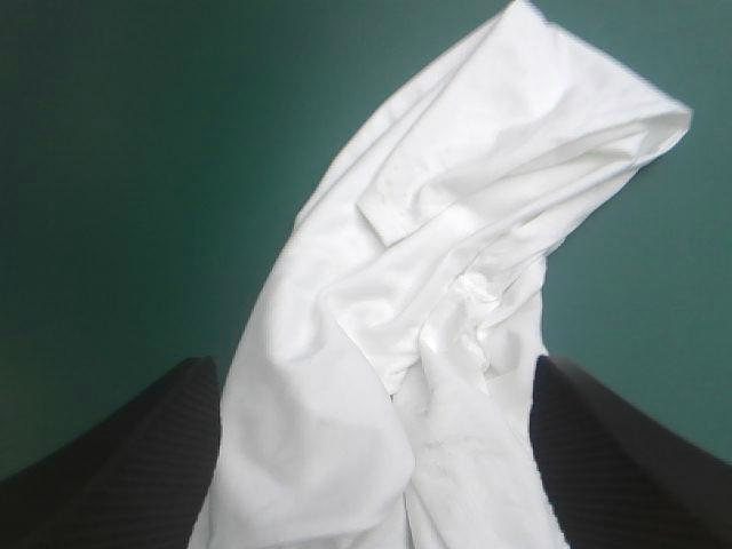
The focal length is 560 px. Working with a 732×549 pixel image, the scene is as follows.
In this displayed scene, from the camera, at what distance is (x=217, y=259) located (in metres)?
0.361

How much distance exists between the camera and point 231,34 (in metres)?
0.415

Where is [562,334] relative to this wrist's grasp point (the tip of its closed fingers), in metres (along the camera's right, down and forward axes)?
(0.115, 0.019, 0.212)

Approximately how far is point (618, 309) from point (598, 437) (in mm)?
269

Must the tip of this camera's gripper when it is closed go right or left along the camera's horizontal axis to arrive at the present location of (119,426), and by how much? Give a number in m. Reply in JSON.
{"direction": "left", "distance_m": 0.040}

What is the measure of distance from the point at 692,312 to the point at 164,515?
32.7 centimetres

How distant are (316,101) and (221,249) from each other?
0.125m

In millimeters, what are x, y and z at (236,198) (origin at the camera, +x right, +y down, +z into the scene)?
(-85, -33, 373)

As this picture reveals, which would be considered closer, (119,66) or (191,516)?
(191,516)

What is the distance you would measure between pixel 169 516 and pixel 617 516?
2.84 inches

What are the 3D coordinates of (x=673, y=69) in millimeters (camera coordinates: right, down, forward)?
(206, -120, 382)

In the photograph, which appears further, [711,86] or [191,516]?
[711,86]

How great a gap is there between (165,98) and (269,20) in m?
0.098

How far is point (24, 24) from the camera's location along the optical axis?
40.9 cm

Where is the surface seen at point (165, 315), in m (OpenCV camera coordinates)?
(-0.124, 0.042, 0.352)

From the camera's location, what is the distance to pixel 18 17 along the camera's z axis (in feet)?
1.347

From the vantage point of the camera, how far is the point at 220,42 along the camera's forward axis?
16.23 inches

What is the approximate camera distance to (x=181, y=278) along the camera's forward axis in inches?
14.09

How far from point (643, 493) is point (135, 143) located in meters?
0.376

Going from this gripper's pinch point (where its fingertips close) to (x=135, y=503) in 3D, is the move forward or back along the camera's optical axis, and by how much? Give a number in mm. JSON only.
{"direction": "back", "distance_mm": 39}

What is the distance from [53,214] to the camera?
0.370m

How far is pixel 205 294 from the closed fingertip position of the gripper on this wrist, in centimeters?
25.4

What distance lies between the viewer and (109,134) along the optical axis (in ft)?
1.262

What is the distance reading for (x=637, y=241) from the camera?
1.139 feet

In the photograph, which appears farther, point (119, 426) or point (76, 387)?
point (76, 387)
